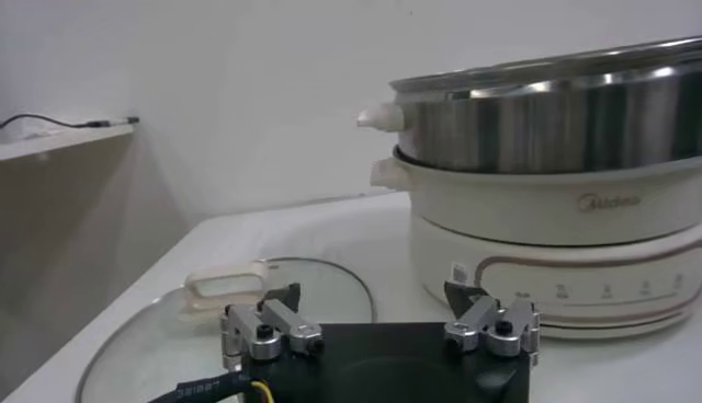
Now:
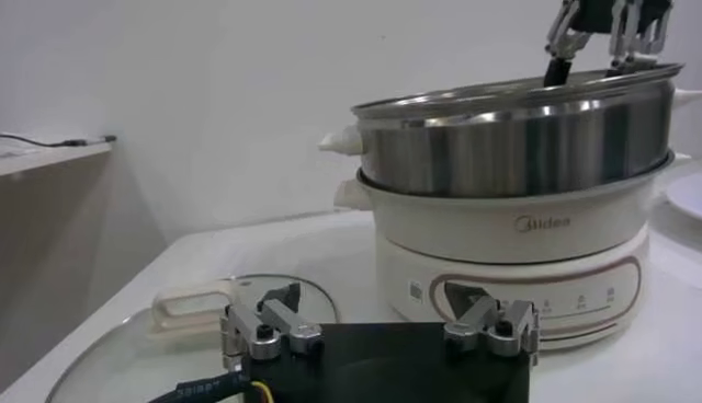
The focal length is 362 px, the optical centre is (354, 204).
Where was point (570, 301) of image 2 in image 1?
[634, 287]
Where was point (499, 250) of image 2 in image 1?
[557, 231]
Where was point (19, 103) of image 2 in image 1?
[43, 84]
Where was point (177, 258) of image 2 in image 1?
[200, 241]
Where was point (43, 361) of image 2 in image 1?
[75, 340]
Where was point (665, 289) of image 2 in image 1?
out of view
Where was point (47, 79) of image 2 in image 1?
[70, 59]
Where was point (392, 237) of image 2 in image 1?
[433, 218]
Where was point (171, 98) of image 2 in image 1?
[194, 78]
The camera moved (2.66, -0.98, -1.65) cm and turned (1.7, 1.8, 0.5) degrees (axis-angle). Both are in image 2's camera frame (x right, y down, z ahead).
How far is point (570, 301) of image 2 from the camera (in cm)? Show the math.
Match in image 1: (634, 287)
Lens distortion: small
Without the rotation = (634, 287) rotated by (-1.7, -1.8, -0.5) degrees = (619, 294)
Shift in x = 619 − 570 = 49 px
Pixels from centre = 619 − 354 = 265 px
Depth = (focal length × move right − pixels from centre × move ahead) / shift = (362 × 2.66 − 265 × (-1.65)) / 49 = (962.92 − (-437.25)) / 49 = 1400.17 / 49 = 28.6 cm
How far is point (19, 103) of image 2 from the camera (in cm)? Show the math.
Match in image 1: (43, 84)
Lens distortion: small
Without the rotation = (43, 84) rotated by (-1.7, -1.8, -0.5) degrees = (25, 95)
Shift in y = 95 − 103 = -8 px, too small to triangulate
Depth by eye ≈ 67.8 cm
